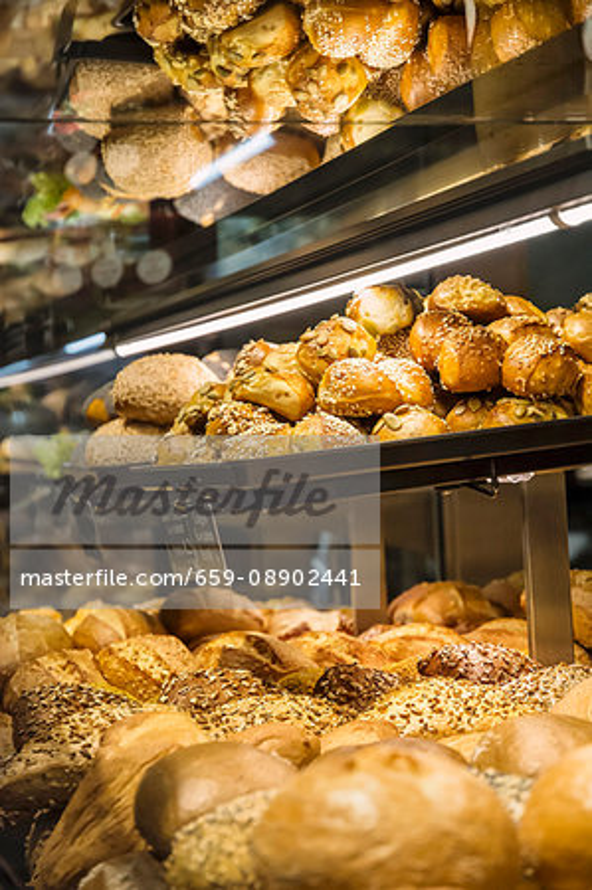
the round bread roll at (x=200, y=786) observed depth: 89 centimetres
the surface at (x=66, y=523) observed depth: 145 centimetres
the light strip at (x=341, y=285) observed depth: 145 centimetres
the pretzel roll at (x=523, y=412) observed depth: 124 centimetres
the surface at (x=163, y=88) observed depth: 121 centimetres
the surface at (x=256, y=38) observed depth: 120 centimetres
